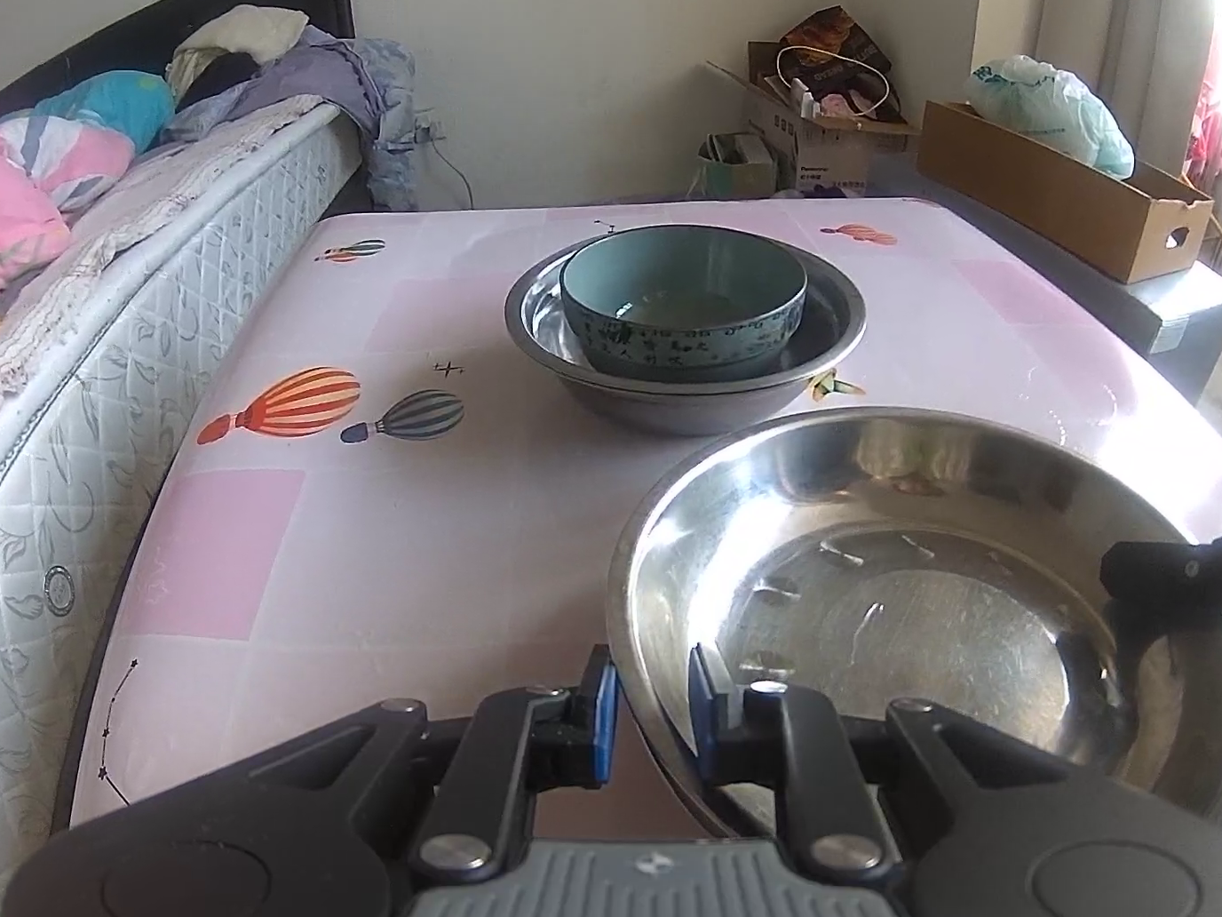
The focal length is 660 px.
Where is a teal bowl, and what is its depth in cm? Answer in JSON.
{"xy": [678, 305], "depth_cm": 33.7}
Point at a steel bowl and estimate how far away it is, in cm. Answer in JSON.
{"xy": [869, 557], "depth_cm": 21.4}
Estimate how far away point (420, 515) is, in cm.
26.5
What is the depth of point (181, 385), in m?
0.643
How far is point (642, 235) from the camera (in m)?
0.332
